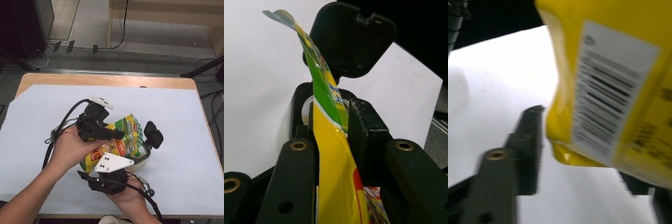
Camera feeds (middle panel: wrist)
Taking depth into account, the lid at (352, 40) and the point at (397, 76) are 24cm apart.
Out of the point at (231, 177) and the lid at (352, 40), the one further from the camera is the lid at (352, 40).
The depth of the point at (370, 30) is 18cm.
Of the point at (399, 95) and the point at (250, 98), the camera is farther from the point at (399, 95).
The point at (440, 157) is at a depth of 130cm.
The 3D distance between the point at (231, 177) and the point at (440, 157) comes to 144cm.
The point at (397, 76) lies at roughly 40cm from the camera.
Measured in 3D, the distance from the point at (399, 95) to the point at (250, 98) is 26cm.
